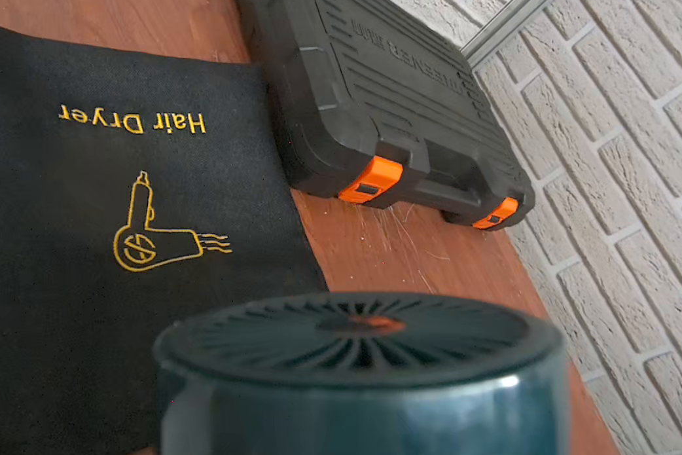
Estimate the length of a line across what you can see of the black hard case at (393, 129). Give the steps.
Actual size ~ 39.0 cm
Edge pixels: (242, 21), (519, 219)
Apparent size = sqrt((519 - 242)**2 + (219 - 21)**2) = 340 px
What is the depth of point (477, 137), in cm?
52.9
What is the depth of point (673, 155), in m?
0.58
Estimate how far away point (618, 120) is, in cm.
63.0
